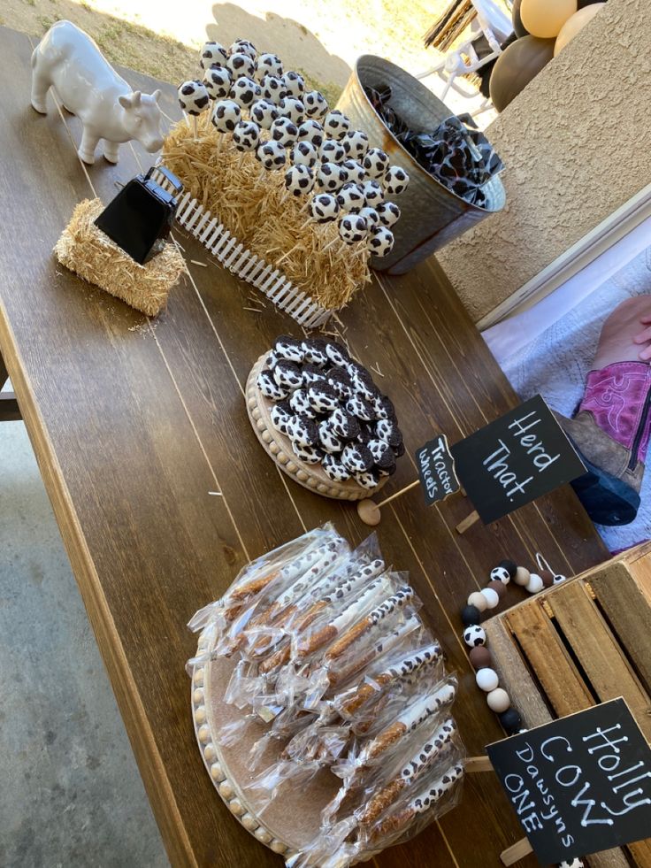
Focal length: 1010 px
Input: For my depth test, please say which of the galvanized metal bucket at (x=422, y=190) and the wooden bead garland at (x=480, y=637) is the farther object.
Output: galvanized metal bucket
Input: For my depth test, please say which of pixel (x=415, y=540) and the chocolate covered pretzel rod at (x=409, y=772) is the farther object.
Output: pixel (x=415, y=540)
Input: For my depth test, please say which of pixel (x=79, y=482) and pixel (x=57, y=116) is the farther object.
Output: pixel (x=57, y=116)
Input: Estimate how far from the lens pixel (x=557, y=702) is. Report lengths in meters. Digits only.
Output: 1.15
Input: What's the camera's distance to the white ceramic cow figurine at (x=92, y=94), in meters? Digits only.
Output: 1.25
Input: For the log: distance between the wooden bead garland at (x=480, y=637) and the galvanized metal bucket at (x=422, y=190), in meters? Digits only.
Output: 0.65
